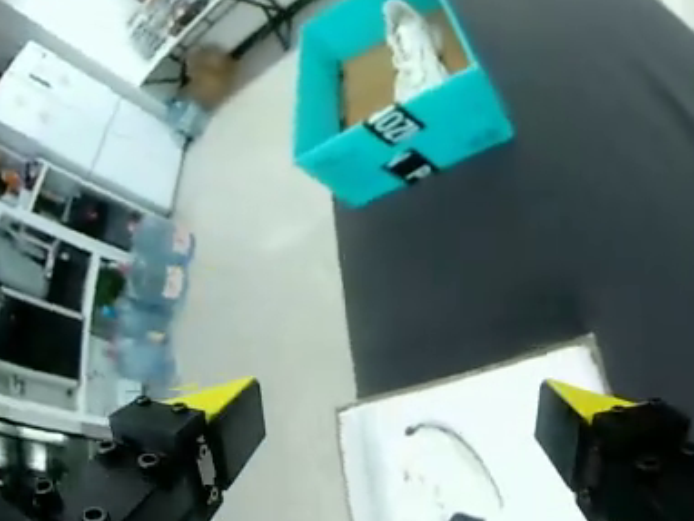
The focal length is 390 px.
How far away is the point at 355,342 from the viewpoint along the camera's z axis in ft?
1.832

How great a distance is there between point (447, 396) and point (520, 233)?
0.744 ft

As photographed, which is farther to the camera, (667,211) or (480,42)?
(480,42)

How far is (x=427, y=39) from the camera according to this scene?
0.553m

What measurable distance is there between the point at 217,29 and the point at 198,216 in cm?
184.6

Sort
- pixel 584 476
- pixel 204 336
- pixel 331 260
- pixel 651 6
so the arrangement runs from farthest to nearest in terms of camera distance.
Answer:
pixel 204 336, pixel 331 260, pixel 651 6, pixel 584 476

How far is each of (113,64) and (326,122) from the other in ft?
10.264

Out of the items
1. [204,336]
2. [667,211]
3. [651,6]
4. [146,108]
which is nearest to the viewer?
[667,211]

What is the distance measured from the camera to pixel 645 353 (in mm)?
317

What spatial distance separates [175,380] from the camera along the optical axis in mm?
2212

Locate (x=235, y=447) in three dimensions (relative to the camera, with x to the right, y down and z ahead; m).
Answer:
(-0.032, 0.051, 0.094)

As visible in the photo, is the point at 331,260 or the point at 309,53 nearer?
the point at 309,53

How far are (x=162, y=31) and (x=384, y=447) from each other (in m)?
3.532

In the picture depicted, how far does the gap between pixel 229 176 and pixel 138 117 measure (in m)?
1.224

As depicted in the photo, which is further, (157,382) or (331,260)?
(157,382)

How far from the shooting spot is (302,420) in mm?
1546

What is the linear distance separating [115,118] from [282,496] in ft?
9.597

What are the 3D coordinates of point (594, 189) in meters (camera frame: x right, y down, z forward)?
(0.310, -0.088, 0.405)

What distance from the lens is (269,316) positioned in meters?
1.850

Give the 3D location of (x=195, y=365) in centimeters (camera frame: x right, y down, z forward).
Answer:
(-92.0, 62.9, 211.9)

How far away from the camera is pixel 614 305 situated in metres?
0.355

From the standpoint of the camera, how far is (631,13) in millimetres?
416

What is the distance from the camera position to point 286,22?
2.942 meters
